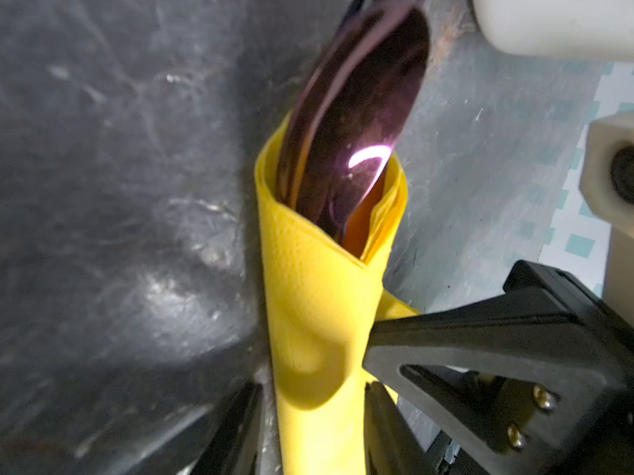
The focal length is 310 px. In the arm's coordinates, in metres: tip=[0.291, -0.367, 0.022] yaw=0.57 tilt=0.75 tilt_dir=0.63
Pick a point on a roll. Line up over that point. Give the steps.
Roll: pixel (316, 331)
Where the gripper would land: (305, 401)
Offset right in the image ≈ 0.003 m
Offset up in the image ≈ 0.025 m
Image right, in the arm's axes = (cos(yaw), sin(yaw)) = (cos(0.57), sin(0.57)) = (0.842, 0.540)
Image up, in the arm's axes = (-sin(yaw), cos(yaw)) = (-0.540, 0.842)
Move = offset right × image right + offset up × image up = 0.003 × (0.842, 0.540) + 0.025 × (-0.540, 0.842) = (-0.011, 0.023) m
New position = tip + move = (0.291, -0.367) + (-0.011, 0.023) = (0.280, -0.344) m
Length of the move = √((-0.011)² + 0.023²) = 0.025 m
Lined up before moving (within 0.02 m)? 0.025 ≥ 0.02, so no
